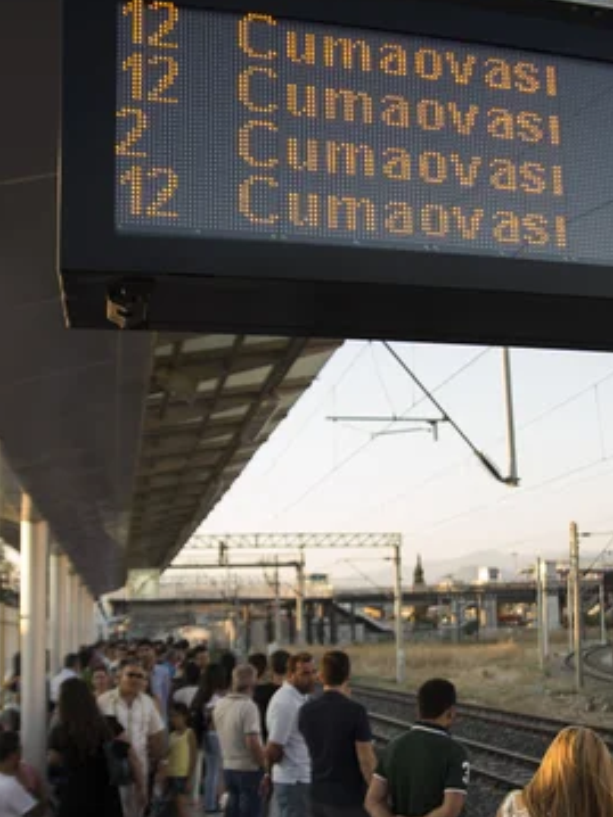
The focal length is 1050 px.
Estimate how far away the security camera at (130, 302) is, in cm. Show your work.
Opposite edges: (127, 280), (127, 330)
Physical span ≈ 16.5 cm
Span in the image = 330 − 280 = 50 px
Depth = focal length × physical span / span in the image = 1050 × 16.5 / 50 = 346.5 cm
